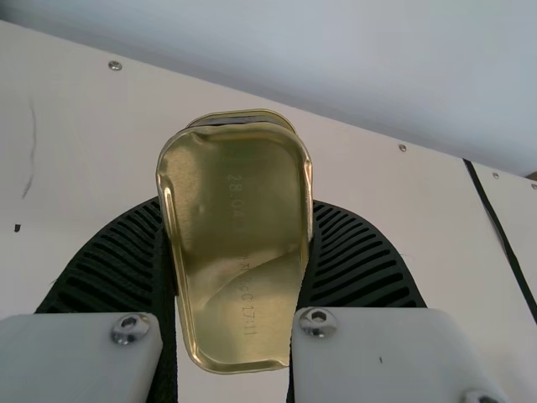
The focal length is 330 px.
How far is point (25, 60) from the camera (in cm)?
32.1
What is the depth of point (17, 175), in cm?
26.9
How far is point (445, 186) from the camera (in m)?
0.545
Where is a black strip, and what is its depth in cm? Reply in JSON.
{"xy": [515, 266], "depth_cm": 52.5}
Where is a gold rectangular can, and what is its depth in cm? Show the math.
Pixel: (233, 172)
Edge pixels: (171, 248), (311, 234)
Span in the image = √((311 - 171)² + (248 - 234)²) = 141 px
True span ≈ 4.5 cm
Distance = focal length · true span / span in the image = 330 · 4.5 / 141 = 10.5 cm
